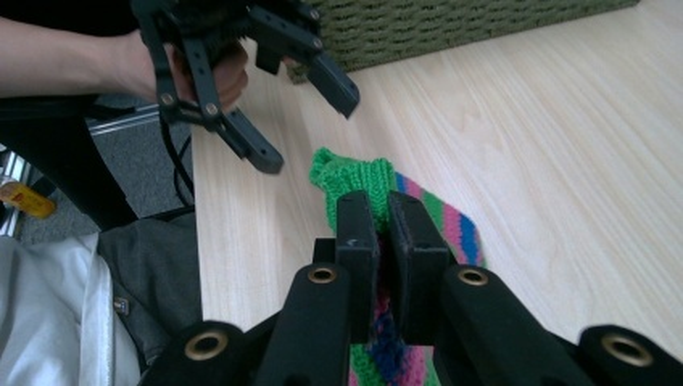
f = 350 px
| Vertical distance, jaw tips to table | 14.4 centimeters |
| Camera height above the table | 24.4 centimeters |
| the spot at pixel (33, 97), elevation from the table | 4.9 centimeters |
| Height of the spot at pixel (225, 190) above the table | 0.0 centimeters |
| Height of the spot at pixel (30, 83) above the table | 6.7 centimeters |
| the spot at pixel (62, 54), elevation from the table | 8.6 centimeters |
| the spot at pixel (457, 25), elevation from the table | 2.4 centimeters |
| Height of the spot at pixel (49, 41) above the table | 9.2 centimeters |
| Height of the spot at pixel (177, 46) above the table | 12.3 centimeters |
